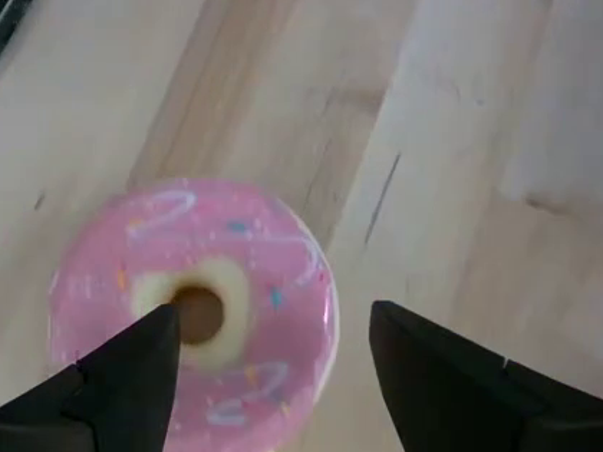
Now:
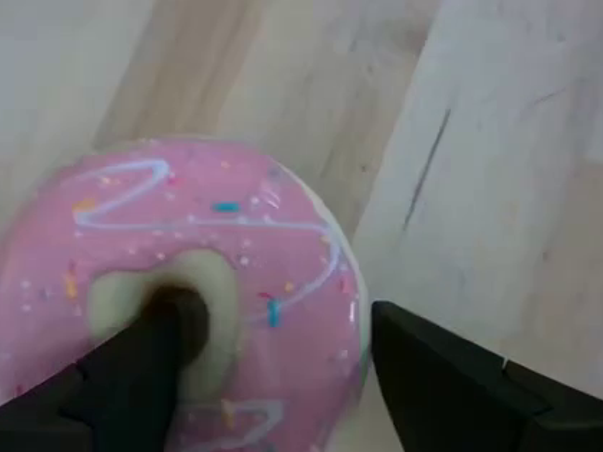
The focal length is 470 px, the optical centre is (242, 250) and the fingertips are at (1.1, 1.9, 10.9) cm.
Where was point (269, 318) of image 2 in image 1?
[272, 305]
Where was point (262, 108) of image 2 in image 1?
[259, 152]
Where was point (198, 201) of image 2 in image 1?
[217, 222]
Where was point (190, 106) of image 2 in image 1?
[204, 150]
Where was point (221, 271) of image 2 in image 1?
[234, 271]
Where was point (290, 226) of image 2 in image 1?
[283, 239]
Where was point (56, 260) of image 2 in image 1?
[112, 261]
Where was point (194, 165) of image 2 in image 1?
[214, 196]
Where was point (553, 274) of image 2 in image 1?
[475, 279]
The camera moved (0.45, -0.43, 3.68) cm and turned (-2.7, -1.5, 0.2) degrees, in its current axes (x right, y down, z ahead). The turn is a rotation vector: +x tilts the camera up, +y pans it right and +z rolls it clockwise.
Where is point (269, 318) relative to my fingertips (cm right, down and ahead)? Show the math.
Match in image 1: (272, 305)
Lens distortion: small
With the camera's turn undone = (272, 305) rotated by (2.7, 1.5, -0.2) degrees = (284, 283)
Parallax in y = 283 - 318 = -35 px
Pixels from centre = 283 - 250 = 33 px
Depth = (focal length · move down - pixels from centre · move ahead) / parallax = (470 · (-0.43) - 33 · 3.68) / (-35) = (-202.1 - 121.44) / (-35) = -323.54 / (-35) = 9.2 cm
Right of the camera = (x - centre x) · depth / focal length = (269 - 242) · 9.2 / 470 = 0.5 cm
Down from the camera = (y - centre y) · depth / focal length = (318 - 250) · 9.2 / 470 = 1.3 cm
Offset = (right, down, depth) - fingertips = (0.5, 1.3, 9.2) - (1.1, 1.9, 10.9) = (-0.6, -0.6, -1.7) cm
Would closing now pinch that exact spot? maybe
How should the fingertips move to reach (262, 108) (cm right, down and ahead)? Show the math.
Match in image 1: (259, 152)
Lens distortion: small
With the camera's turn undone = (259, 152) rotated by (2.7, 1.5, -0.2) degrees = (271, 128)
Parallax in y = 128 - 108 = 20 px
Pixels from centre = 128 - 250 = -122 px
Depth = (focal length · move down - pixels from centre · move ahead) / parallax = (470 · (-0.43) - (-122) · 3.68) / 20 = (-202.1 - (-448.96)) / 20 = 246.86 / 20 = 12.3 cm
Right of the camera = (x - centre x) · depth / focal length = (262 - 242) · 12.3 / 470 = 0.5 cm
Down from the camera = (y - centre y) · depth / focal length = (108 - 250) · 12.3 / 470 = -3.7 cm
Offset = (right, down, depth) - fingertips = (0.5, -3.7, 12.3) - (1.1, 1.9, 10.9) = (-0.6, -5.6, 1.4) cm
Would closing now pinch that exact spot? no
